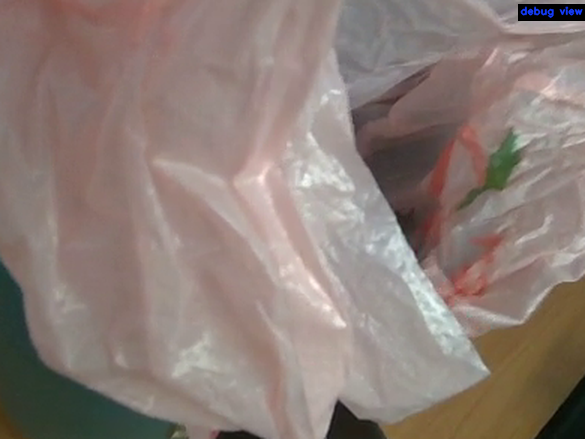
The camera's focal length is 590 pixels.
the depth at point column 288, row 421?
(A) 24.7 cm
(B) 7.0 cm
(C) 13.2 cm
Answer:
B
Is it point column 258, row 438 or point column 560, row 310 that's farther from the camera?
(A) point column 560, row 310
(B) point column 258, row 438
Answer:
A
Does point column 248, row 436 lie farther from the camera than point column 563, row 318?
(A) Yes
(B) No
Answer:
B
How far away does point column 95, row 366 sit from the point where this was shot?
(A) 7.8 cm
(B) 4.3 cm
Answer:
A
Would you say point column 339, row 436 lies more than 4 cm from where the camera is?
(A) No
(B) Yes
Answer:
B
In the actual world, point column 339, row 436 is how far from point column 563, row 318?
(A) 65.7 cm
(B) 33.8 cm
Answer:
A
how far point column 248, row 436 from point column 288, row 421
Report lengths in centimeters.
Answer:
0.5 cm
